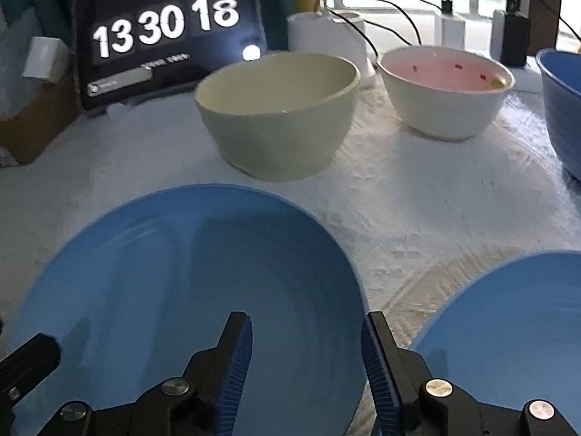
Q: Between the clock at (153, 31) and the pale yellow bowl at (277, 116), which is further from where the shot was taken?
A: The clock.
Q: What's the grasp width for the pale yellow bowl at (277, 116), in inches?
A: 3.8 in.
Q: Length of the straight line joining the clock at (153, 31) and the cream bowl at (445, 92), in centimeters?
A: 34.6 cm.
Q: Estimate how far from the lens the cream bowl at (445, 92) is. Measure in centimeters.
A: 22.3 cm.
